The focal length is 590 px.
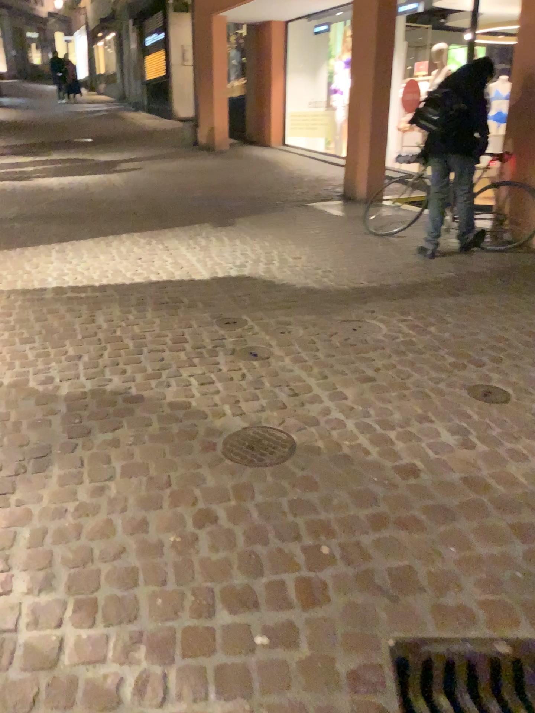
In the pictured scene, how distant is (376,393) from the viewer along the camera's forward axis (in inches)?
108

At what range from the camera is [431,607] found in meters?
1.62

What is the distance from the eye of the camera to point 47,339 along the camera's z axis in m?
3.21

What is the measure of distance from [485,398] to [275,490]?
118cm

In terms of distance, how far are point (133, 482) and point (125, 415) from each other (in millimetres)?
466

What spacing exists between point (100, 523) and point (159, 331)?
163cm

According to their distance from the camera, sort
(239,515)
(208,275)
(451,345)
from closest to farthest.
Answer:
(239,515) < (451,345) < (208,275)

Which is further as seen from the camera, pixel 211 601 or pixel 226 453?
pixel 226 453

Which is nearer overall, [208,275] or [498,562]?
[498,562]

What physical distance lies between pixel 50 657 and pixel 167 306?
254 cm

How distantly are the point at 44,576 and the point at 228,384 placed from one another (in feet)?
4.22

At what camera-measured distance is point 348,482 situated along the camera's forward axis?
212 cm

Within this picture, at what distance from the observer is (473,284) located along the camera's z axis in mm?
4289

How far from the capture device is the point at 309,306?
3.83m

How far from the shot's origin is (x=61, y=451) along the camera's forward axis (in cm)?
222

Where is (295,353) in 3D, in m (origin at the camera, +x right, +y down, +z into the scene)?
(0.15, 0.03, 3.13)

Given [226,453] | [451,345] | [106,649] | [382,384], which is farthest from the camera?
[451,345]

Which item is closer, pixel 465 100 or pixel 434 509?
pixel 434 509

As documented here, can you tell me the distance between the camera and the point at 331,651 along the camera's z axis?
4.90ft

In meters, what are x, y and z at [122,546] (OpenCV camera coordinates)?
(-0.43, 0.60, 1.79)

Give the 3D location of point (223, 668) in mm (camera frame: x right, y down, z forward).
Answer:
(-106, 778, 1439)

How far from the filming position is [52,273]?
170 inches

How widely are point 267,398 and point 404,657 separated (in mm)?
1327
